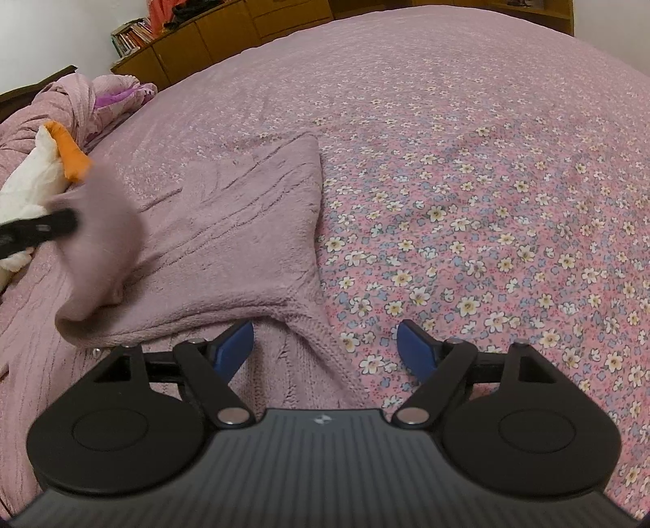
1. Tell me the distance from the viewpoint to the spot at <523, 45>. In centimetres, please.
38.8
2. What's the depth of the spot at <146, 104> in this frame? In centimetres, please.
111.4
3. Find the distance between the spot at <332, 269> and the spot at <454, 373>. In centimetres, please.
12.3
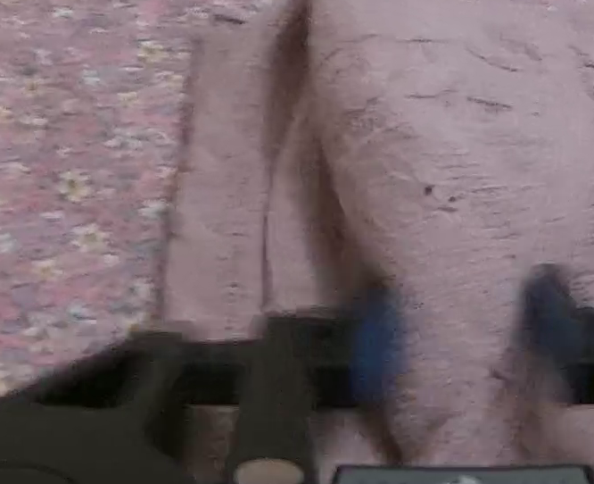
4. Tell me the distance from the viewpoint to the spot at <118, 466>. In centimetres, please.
6.9
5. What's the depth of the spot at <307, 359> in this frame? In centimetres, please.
10.2
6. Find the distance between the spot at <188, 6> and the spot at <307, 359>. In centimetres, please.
19.0
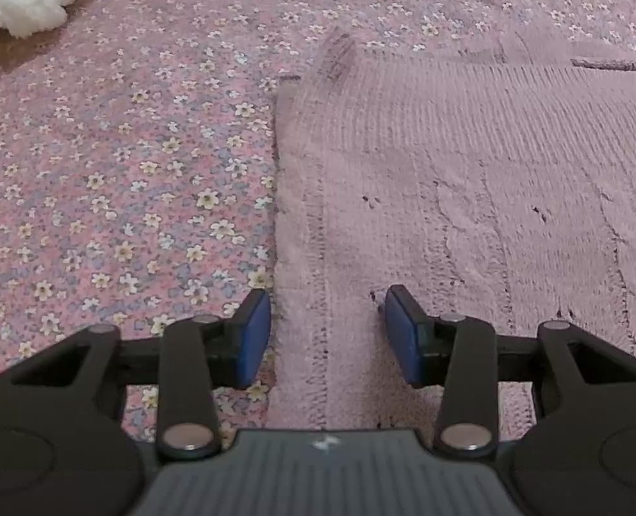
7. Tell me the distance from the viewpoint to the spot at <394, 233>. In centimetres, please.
18.1
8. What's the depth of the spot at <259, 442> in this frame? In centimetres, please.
6.5
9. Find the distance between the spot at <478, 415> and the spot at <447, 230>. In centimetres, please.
11.8
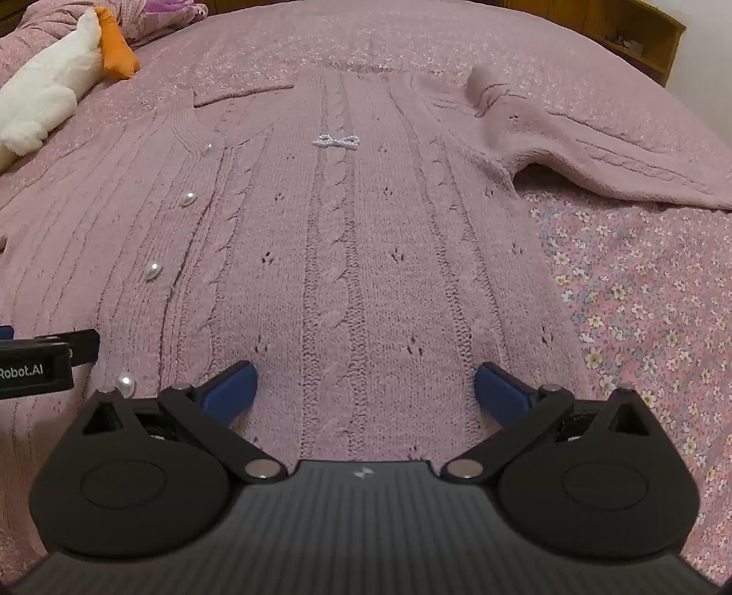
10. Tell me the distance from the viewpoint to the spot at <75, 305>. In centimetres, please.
12.7
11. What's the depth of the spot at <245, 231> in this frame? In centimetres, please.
15.5
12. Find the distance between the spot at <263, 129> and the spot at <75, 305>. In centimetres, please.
17.0
